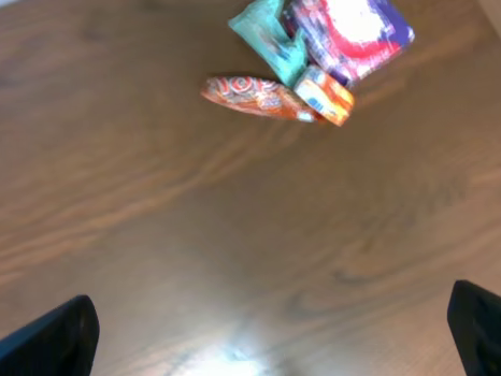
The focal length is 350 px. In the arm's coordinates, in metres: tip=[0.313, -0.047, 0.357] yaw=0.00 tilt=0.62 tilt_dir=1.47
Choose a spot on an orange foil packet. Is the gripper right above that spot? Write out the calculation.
Orange foil packet: at (253, 96)
Where the gripper would land: (244, 269)
Error right in the image ≈ 0.008 m
Error up in the image ≈ 0.228 m
Image right, in the arm's axes = (cos(yaw), sin(yaw)) = (cos(0.00), sin(0.00)) = (1.000, 0.000)
Image up, in the arm's axes = (-sin(yaw), cos(yaw)) = (0.000, 1.000)
Move = error right × image right + error up × image up = 0.008 × (1.000, 0.000) + 0.228 × (0.000, 1.000) = (0.008, 0.228) m
Goal = tip + move = (0.313, -0.047) + (0.008, 0.228) = (0.321, 0.181) m
Distance to move = √(0.008² + 0.228²) = 0.228 m
Lined up (within 0.02 m)? 0.228 ≥ 0.02, so no
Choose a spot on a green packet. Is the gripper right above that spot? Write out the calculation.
Green packet: at (256, 25)
Where the gripper would land: (244, 269)
Error right in the image ≈ 0.010 m
Error up in the image ≈ 0.314 m
Image right, in the arm's axes = (cos(yaw), sin(yaw)) = (cos(0.00), sin(0.00)) = (1.000, 0.000)
Image up, in the arm's axes = (-sin(yaw), cos(yaw)) = (0.000, 1.000)
Move = error right × image right + error up × image up = 0.010 × (1.000, 0.000) + 0.314 × (0.000, 1.000) = (0.010, 0.314) m
Goal = tip + move = (0.313, -0.047) + (0.010, 0.314) = (0.323, 0.267) m
Distance to move = √(0.010² + 0.314²) = 0.314 m
Lined up (within 0.02 m)? 0.314 ≥ 0.02, so no
